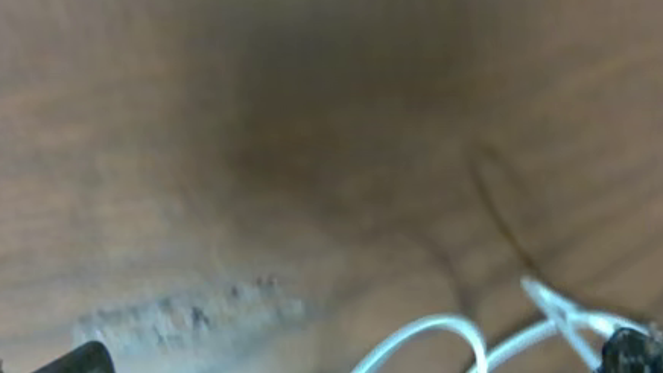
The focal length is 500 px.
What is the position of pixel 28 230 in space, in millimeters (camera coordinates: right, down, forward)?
(-107, 16, 175)

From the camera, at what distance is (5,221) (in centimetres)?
17.4

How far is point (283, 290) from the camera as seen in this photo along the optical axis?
18.2 cm

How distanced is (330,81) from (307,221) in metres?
0.054

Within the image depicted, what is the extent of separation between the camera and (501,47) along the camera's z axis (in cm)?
19.8

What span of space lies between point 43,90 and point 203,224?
7.3cm

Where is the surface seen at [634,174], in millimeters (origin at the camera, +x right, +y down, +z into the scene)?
(126, -5, 200)

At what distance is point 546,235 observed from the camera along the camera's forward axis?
19.4 cm

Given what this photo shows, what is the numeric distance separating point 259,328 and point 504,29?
0.151m

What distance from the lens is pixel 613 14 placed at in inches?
8.06

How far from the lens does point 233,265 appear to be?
18.1cm

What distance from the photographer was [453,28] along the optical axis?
19.7cm

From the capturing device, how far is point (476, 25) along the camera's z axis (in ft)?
0.650

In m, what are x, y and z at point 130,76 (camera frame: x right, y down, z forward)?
(-0.073, -0.039, 0.183)

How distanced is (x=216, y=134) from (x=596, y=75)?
155 mm

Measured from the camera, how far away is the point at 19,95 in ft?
0.585

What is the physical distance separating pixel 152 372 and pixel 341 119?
0.115 m
